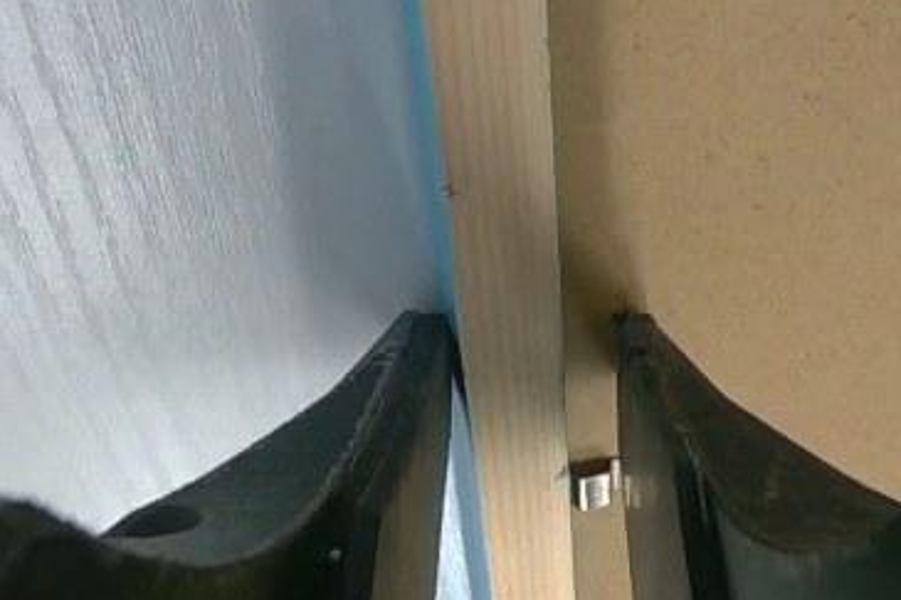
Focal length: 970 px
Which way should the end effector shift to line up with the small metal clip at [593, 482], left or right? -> right
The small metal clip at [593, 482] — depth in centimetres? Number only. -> 16.5
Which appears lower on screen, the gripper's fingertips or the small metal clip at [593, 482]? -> the small metal clip at [593, 482]
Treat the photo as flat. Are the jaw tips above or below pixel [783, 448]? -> above
